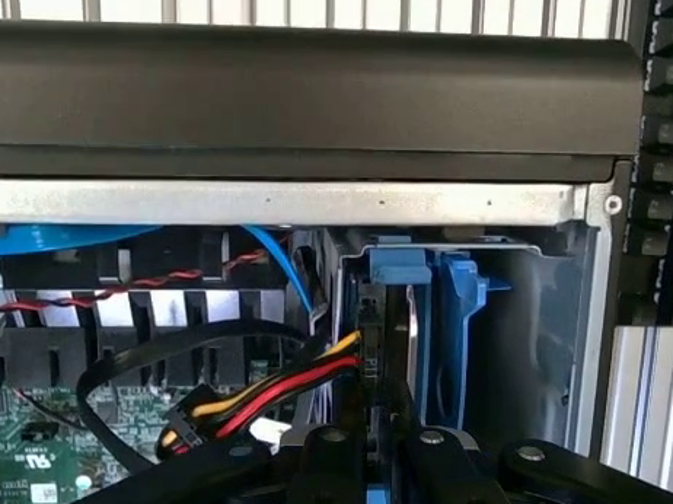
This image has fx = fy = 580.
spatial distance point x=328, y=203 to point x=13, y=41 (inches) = 3.3
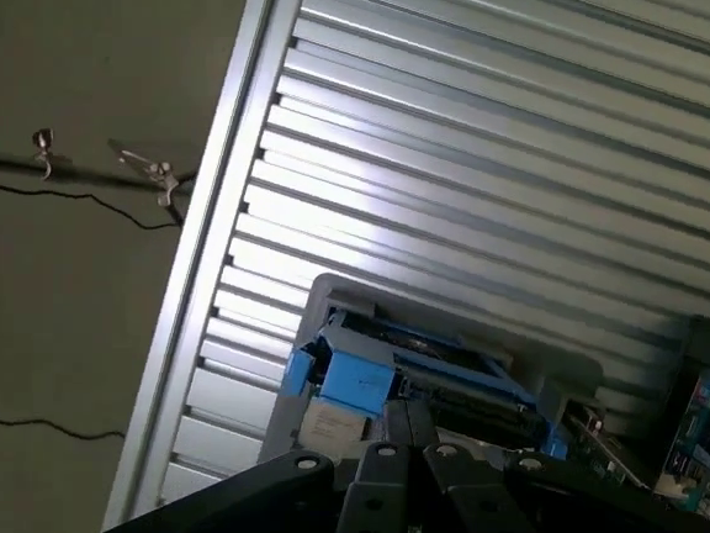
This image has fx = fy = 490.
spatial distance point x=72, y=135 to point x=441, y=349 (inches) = 50.3
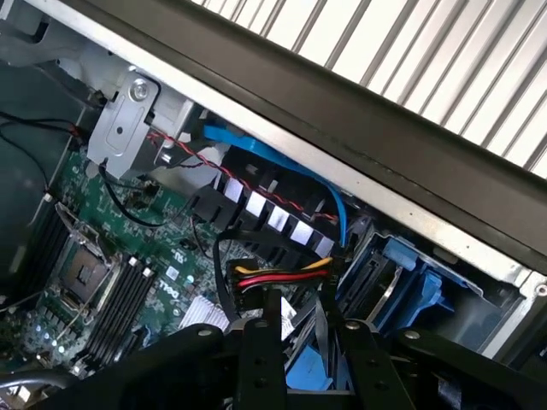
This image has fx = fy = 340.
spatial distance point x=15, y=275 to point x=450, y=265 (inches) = 19.4
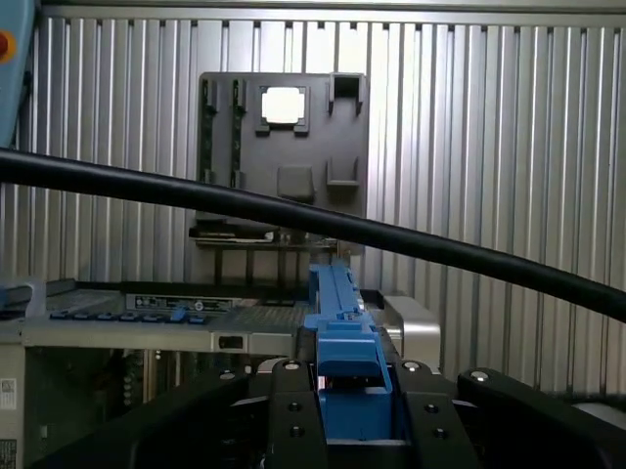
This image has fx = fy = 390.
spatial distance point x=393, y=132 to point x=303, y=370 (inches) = 16.2
